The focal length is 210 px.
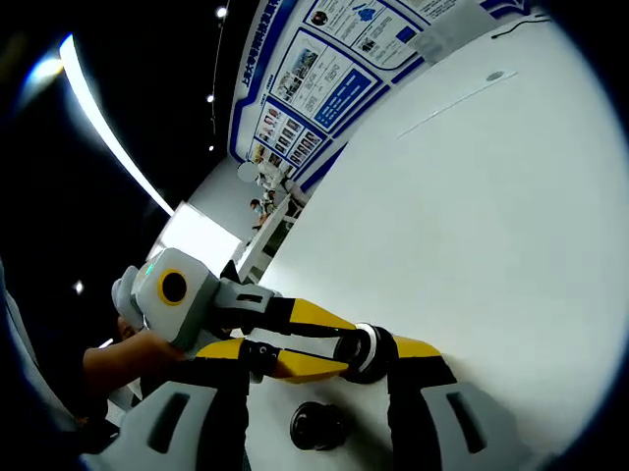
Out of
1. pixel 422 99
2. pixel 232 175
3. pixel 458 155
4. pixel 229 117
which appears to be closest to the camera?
pixel 458 155

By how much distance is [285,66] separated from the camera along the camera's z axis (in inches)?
67.90

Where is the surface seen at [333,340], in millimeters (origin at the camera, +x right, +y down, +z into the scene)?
(14, 90, 178)

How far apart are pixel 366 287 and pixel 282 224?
6.668ft

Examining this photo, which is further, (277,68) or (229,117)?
(229,117)

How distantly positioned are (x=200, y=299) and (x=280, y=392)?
137 mm

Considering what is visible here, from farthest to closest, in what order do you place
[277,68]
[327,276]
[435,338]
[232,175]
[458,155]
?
[232,175] > [277,68] > [327,276] > [458,155] > [435,338]

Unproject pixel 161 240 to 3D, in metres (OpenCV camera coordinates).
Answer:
(-3.134, -0.049, 3.301)

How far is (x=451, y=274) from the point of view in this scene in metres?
0.115

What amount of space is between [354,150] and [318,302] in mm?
556

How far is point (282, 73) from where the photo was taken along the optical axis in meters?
1.834

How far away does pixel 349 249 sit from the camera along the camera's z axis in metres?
0.266

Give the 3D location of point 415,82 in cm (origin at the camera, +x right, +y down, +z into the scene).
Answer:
(37.7, -62.8, 56.6)

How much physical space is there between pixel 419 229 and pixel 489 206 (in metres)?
0.070

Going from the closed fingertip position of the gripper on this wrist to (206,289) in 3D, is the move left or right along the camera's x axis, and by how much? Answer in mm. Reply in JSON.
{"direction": "left", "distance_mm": 98}

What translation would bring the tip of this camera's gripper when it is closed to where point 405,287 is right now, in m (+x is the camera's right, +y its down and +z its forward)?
(0.062, -0.028, 0.021)

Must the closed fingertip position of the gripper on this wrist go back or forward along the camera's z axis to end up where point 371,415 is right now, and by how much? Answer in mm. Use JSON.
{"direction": "back", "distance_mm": 31}

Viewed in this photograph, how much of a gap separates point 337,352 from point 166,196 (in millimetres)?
4278

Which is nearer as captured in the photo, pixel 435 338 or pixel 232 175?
pixel 435 338

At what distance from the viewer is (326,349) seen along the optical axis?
0.578 ft

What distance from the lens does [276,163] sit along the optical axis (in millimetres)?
3590

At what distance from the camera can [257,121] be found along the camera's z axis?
9.028 feet

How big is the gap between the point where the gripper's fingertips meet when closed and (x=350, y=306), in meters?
0.070

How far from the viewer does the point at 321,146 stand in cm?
278.6

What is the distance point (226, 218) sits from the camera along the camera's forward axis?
391.0 cm

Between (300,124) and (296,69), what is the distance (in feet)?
2.856

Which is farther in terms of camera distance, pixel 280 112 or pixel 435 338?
pixel 280 112
